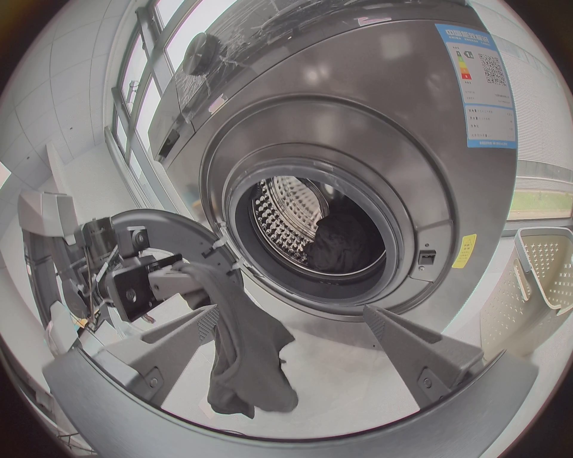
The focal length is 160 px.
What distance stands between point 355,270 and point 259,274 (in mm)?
252

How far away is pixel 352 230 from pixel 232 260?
1.094ft

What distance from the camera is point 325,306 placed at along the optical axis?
34.7cm

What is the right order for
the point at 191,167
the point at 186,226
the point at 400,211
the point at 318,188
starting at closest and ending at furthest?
the point at 400,211
the point at 191,167
the point at 186,226
the point at 318,188

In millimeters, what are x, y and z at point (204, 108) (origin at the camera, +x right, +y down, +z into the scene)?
(-110, -161, 159)

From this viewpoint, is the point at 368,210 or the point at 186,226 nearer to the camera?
the point at 368,210

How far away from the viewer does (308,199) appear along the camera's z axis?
52.8cm

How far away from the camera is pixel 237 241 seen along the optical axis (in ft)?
1.121

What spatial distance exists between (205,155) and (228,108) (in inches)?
3.71

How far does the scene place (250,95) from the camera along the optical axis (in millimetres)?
132

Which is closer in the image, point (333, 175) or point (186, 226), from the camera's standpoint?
point (333, 175)

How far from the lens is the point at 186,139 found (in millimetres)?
211

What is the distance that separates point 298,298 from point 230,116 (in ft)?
1.324

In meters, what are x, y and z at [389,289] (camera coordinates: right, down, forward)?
(0.169, 0.101, 0.217)

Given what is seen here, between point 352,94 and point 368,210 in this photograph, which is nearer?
point 352,94

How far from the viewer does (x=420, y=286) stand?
0.605ft

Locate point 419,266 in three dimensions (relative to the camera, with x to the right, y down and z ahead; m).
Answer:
(0.181, 0.052, 0.170)

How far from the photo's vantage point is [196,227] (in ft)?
1.024

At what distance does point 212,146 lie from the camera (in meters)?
0.203

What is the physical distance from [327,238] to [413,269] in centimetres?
25.0

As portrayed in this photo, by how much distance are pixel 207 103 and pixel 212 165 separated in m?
0.100

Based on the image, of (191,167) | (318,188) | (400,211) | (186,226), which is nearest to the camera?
(400,211)

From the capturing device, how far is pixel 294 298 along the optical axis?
0.396 meters
